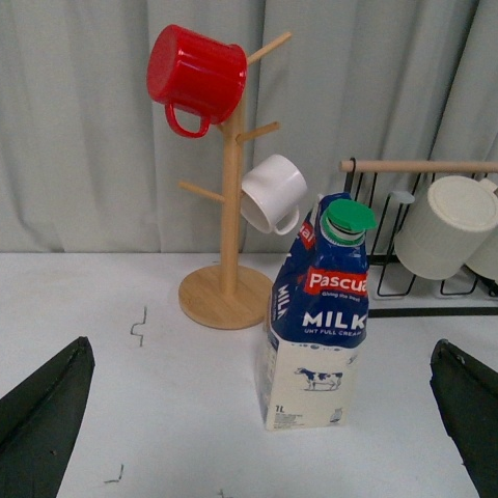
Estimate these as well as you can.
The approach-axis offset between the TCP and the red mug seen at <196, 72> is 30.7 centimetres.
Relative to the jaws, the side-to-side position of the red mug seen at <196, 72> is 2.5 centimetres to the left.
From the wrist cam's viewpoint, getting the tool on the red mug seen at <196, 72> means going up.
